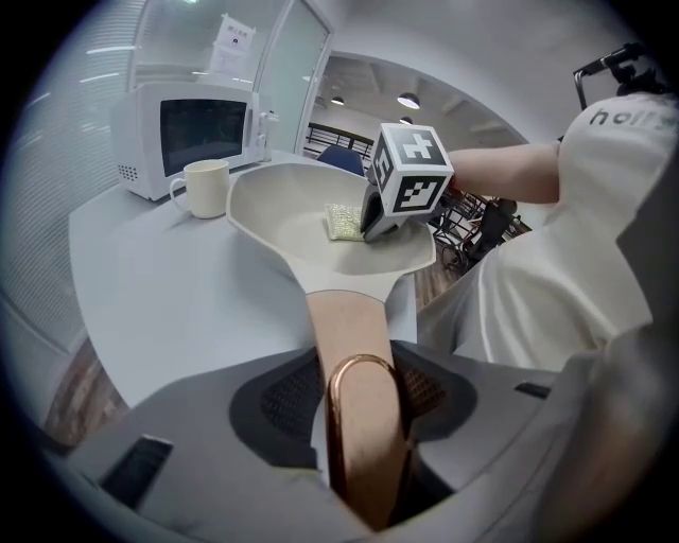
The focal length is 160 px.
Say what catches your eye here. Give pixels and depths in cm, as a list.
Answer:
- handle (350, 328): 10.1 cm
- scrubber (342, 221): 29.1 cm

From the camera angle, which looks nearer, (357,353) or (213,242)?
(357,353)

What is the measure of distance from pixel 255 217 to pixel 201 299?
14.2 centimetres

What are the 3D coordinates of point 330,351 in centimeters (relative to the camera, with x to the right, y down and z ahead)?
(-1.0, 5.5, 9.4)

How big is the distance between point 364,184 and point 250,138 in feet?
1.402

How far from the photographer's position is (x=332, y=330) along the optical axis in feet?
0.325

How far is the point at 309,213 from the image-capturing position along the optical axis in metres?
0.319

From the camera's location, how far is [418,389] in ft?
0.246

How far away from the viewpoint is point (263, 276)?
0.196 meters

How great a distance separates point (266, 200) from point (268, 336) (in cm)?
22.4

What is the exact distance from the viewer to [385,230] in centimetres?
25.3

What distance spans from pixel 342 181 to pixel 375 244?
0.166m

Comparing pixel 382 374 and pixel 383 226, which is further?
pixel 383 226

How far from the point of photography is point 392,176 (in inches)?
5.50

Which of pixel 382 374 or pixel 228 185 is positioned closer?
pixel 382 374

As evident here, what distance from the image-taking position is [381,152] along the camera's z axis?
0.494ft

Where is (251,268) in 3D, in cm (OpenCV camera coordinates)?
(-12.8, 0.4, 19.8)

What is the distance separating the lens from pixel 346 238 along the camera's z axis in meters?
0.290
